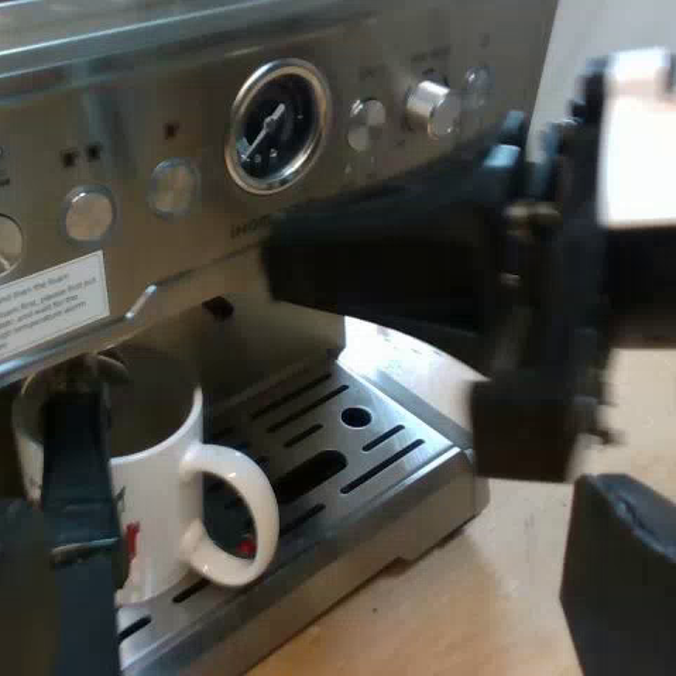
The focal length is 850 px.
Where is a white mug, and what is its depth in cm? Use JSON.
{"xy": [161, 456], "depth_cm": 35.2}
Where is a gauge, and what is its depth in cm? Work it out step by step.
Pixel: (280, 110)
Opposite edges: (268, 193), (290, 60)
Size in pixels = sqrt((290 - 268)^2 + (193 - 60)^2) = 135 px
Actual size: about 4.4 cm
Distance = focal length * actual size / size in pixels = 850 * 4.4 / 135 = 27.7 cm
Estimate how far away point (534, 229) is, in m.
0.195
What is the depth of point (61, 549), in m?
0.248
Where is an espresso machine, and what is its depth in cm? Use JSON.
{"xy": [58, 181], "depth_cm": 23.8}
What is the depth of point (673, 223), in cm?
17.2
